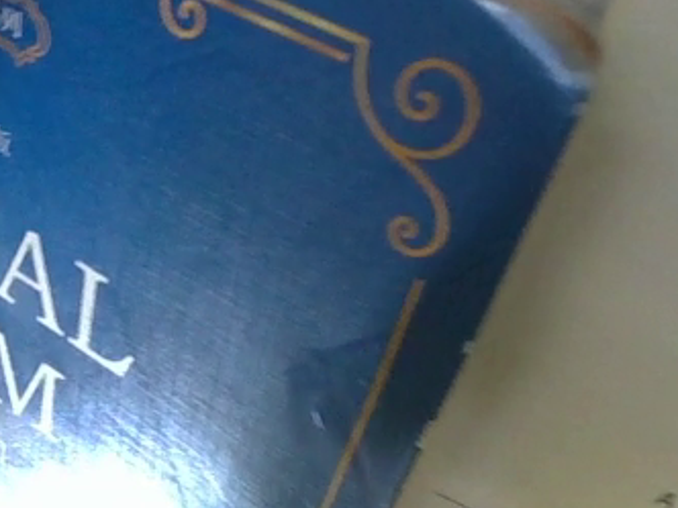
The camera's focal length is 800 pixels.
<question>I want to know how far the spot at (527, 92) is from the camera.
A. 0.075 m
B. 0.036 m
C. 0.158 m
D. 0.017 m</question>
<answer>A</answer>
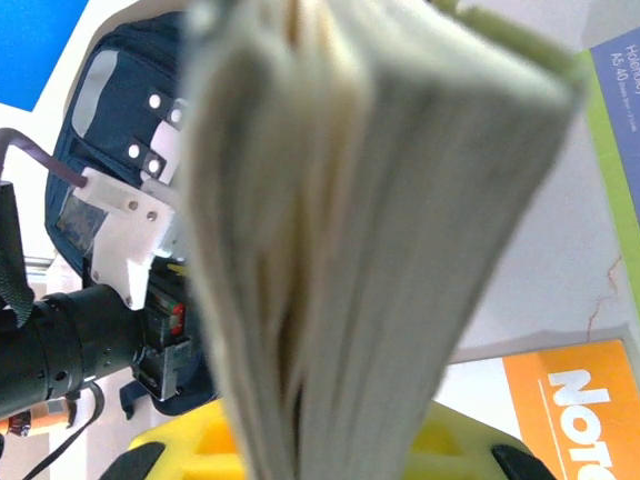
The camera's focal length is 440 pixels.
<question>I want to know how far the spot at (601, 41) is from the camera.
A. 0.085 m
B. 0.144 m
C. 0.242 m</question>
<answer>C</answer>
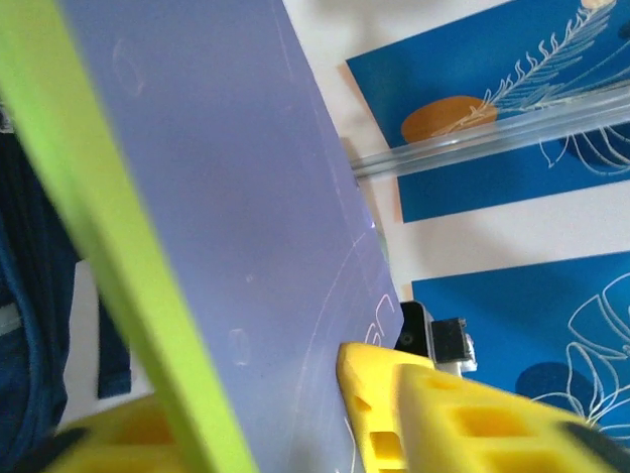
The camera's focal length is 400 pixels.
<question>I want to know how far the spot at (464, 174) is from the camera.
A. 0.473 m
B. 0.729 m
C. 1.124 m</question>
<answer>B</answer>
